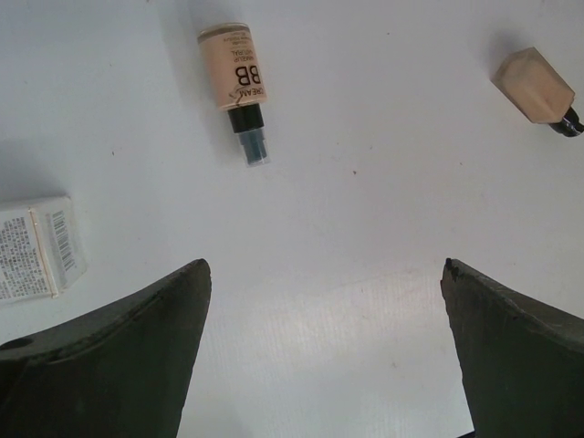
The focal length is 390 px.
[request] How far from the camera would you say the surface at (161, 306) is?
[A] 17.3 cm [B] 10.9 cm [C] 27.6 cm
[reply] [B]
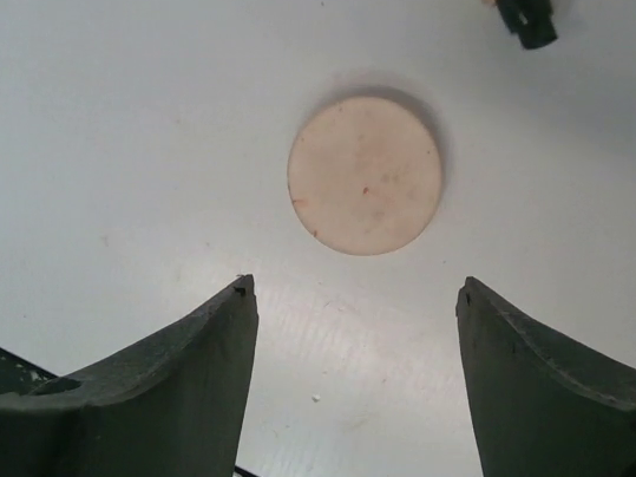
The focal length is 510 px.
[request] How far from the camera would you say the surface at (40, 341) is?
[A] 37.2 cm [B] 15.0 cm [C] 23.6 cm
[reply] [A]
